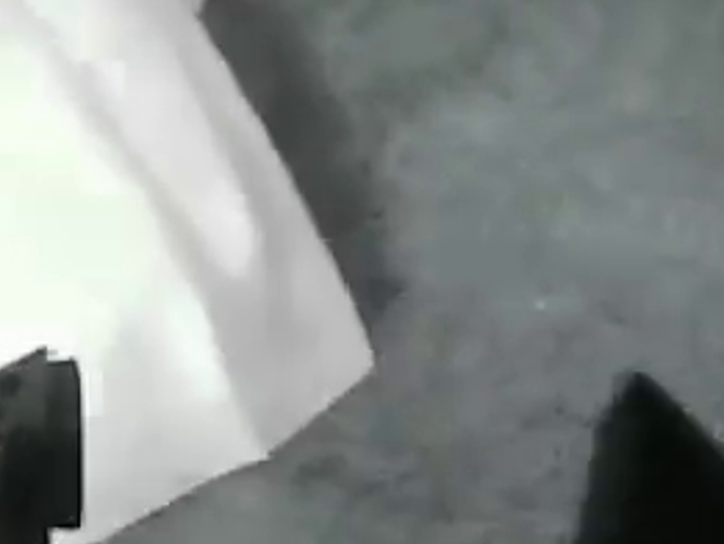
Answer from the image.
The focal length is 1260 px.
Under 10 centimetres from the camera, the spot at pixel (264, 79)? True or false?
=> False.
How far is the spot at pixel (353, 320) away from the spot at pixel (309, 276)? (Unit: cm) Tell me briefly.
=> Going straight from the spot at pixel (353, 320) to the spot at pixel (309, 276) covers 1.0 centimetres.
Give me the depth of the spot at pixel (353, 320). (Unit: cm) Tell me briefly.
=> The spot at pixel (353, 320) sits 16.1 centimetres from the camera.
